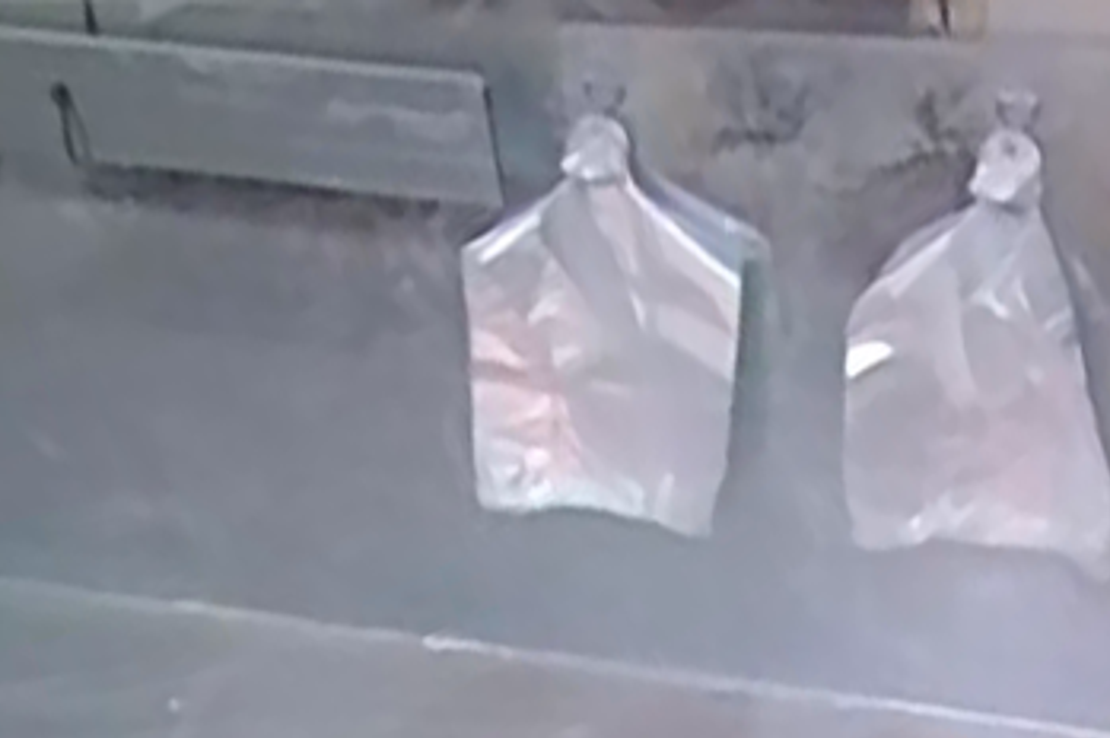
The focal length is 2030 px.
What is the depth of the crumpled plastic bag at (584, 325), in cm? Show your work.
Opposite edges: (603, 114), (603, 512)
Actual size ≈ 27.8 cm
Apparent size = 512 - 114 = 398 px
Distance from the camera = focal length × actual size / apparent size = 2030 × 27.8 / 398 = 141.8 cm
